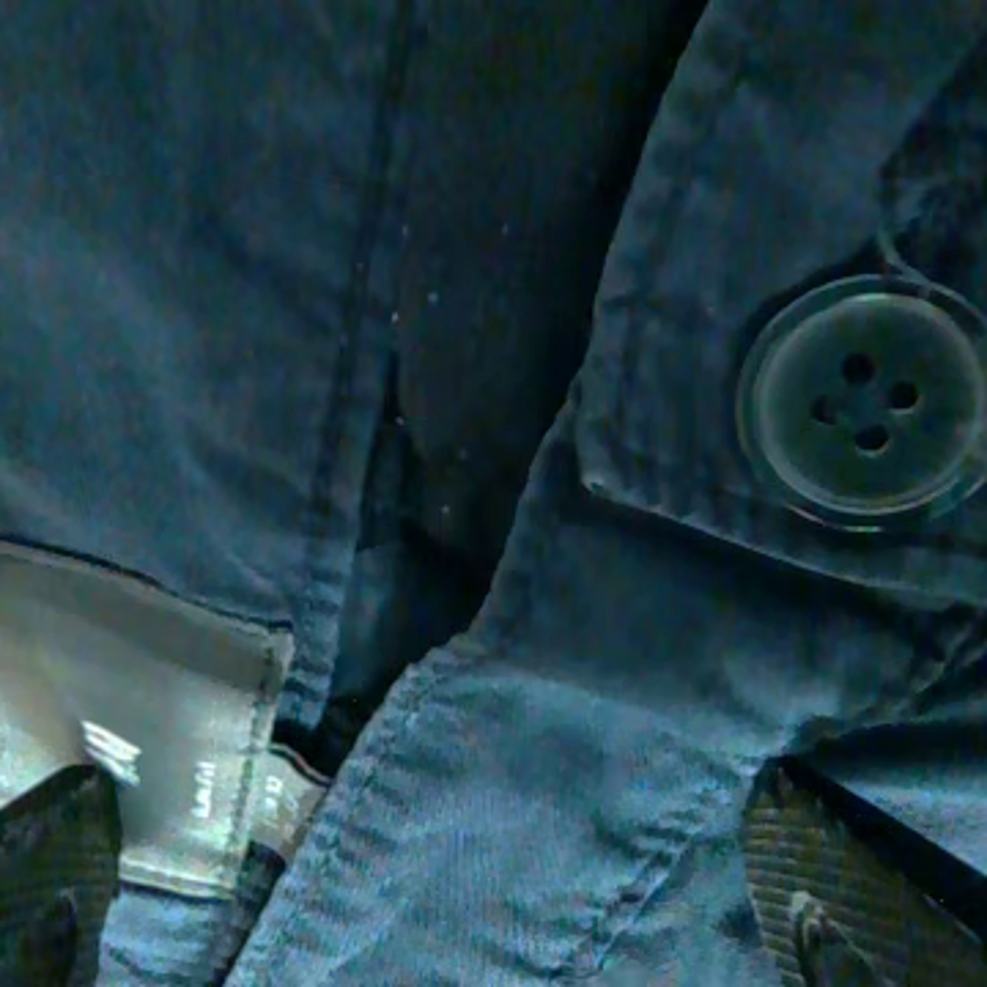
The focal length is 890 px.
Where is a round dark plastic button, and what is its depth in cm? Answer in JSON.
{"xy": [875, 385], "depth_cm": 6.8}
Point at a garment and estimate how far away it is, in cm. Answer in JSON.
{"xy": [338, 264], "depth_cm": 7.0}
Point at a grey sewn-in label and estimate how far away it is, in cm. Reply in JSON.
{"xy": [127, 681], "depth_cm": 8.6}
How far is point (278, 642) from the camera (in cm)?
8.4
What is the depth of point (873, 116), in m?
0.062
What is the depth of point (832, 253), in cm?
6.5
